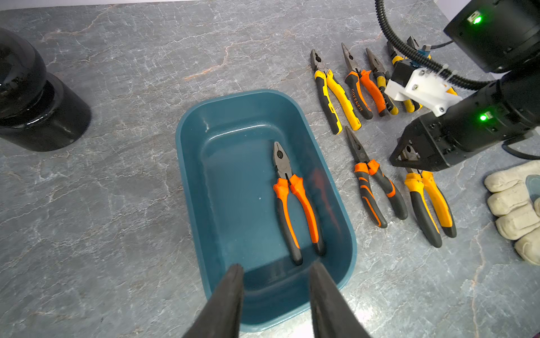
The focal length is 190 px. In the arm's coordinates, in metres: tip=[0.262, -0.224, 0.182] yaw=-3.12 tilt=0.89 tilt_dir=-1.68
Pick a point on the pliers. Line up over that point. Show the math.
Pliers: pixel (287, 180)
Spot straight below the gripper: (252, 261)
Gap right in the picture ≈ 0.047 m
Gap up in the picture ≈ 0.102 m
Picture right, in the arm's axes = (cos(yaw), sin(yaw)) = (cos(-3.12), sin(-3.12)) = (-1.000, -0.022)
Picture up, in the arm's axes = (-sin(yaw), cos(yaw)) = (0.022, -1.000)
Move = gap right · picture right + gap up · picture up = 0.047 · (-1.000, -0.022) + 0.102 · (0.022, -1.000) = (-0.045, -0.103) m
New position = tip + move = (0.262, -0.224) + (-0.045, -0.103) = (0.217, -0.327) m
Length of the move = √((-0.045)² + (-0.103)²) = 0.112 m
Lined up before moving (within 0.02 m)? 0.112 ≥ 0.02, so no
